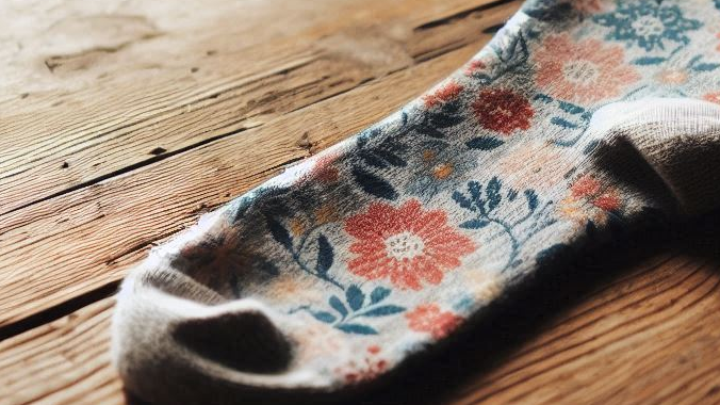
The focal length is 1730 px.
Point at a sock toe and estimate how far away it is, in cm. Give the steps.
Position in the image: (199, 345)
Edge pixels: (114, 318), (314, 385)
Apparent span = √((314 - 114)² + (385 - 318)²) = 211 px
Real span ≈ 6.0 cm
Depth = focal length · real span / apparent span = 1730 · 6.0 / 211 = 49.2 cm
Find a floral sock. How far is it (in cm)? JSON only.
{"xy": [474, 176], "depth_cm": 54.8}
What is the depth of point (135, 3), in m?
0.64
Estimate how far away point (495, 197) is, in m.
0.54
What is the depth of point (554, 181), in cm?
54.7
